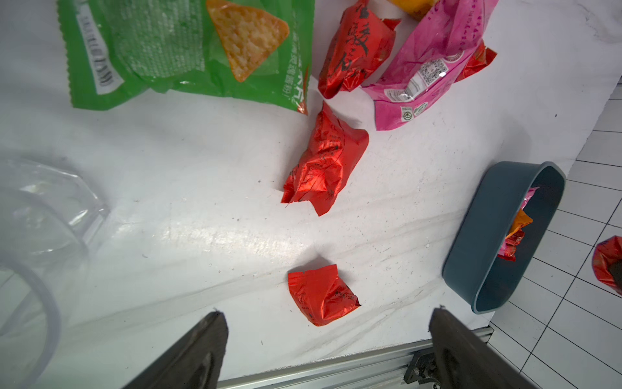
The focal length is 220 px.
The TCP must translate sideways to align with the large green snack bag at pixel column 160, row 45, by 0.078 m left.
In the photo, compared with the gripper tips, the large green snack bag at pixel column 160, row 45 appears higher.
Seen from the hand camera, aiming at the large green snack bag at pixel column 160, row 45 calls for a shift up.
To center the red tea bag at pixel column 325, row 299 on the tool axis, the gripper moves 0.008 m right and 0.104 m down.
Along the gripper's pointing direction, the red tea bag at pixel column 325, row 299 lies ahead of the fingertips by 0.093 m.
